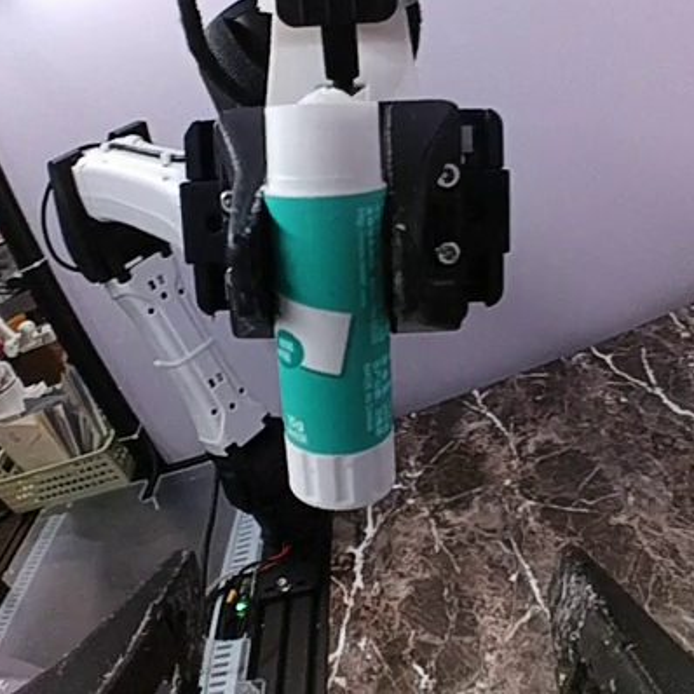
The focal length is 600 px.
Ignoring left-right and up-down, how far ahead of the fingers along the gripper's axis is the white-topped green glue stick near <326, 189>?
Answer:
1.4 in in the pointing direction.
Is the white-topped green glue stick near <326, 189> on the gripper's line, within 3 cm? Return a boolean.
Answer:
False
